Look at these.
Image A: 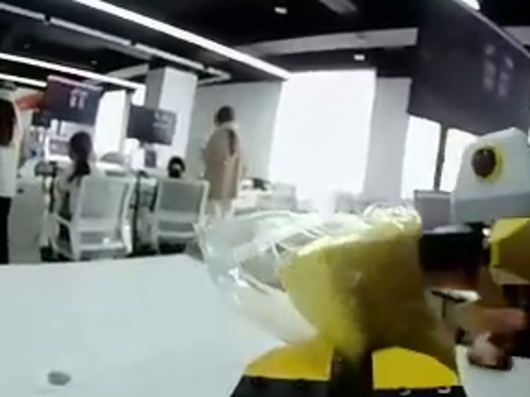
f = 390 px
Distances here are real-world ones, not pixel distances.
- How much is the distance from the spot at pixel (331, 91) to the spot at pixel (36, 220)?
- 13.5 feet.
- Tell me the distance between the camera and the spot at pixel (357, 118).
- 16.4 feet.
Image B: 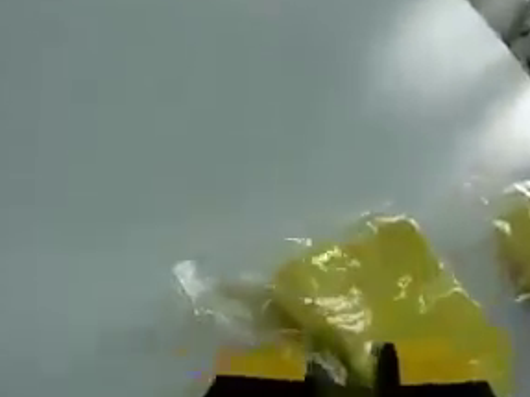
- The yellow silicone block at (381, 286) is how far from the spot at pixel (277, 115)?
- 0.4 feet.
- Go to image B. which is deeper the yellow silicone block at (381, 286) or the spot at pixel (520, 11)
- The spot at pixel (520, 11).
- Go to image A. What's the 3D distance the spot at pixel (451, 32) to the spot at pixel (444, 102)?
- 0.6 feet.
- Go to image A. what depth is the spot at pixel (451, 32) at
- 2.6 feet.
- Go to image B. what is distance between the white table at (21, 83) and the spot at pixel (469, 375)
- 0.6 feet.
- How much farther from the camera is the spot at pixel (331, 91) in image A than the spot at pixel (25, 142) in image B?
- 16.8 feet.
